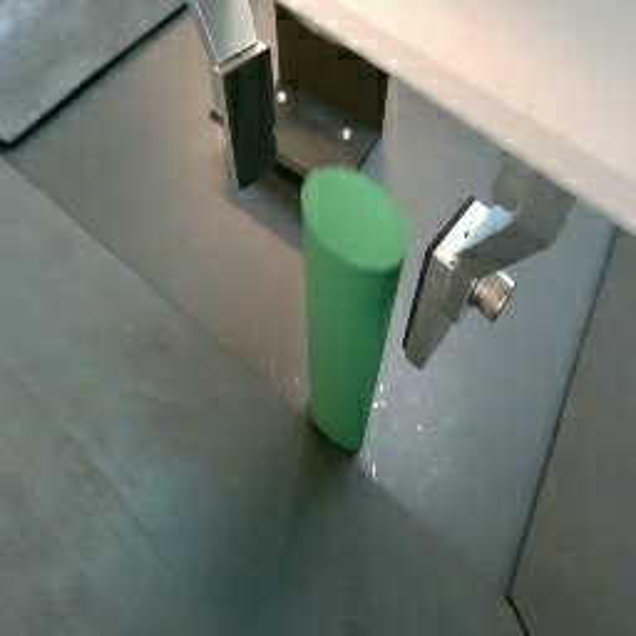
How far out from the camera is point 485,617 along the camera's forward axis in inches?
7.63

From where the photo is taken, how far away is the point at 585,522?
0.208 m

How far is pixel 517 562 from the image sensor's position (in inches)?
8.95

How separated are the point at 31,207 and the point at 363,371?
29.4 cm

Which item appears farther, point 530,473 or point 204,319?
point 204,319

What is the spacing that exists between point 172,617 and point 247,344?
170mm

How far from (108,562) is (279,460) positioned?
0.095 metres

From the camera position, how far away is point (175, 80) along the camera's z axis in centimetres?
41.7

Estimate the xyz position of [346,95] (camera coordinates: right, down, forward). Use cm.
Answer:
(3.4, -15.8, 36.5)

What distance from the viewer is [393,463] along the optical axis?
0.252 meters

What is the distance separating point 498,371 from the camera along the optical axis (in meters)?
0.276

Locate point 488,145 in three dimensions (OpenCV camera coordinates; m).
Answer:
(0.169, -0.124, 0.368)

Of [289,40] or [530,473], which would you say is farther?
[289,40]

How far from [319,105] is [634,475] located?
1.075 ft

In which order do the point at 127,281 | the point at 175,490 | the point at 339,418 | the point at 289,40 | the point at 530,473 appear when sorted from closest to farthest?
the point at 175,490, the point at 339,418, the point at 530,473, the point at 127,281, the point at 289,40

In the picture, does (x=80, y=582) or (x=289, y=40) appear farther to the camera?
(x=289, y=40)

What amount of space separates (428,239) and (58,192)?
335 millimetres

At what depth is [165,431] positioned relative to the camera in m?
0.191

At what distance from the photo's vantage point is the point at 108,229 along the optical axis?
1.101ft

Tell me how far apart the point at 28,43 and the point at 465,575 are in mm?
513

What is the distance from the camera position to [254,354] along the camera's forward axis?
28.5 cm

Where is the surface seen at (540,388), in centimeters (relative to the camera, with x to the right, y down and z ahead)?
(16.1, 3.7, 26.9)

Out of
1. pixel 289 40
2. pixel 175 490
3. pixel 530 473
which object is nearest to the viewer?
pixel 175 490
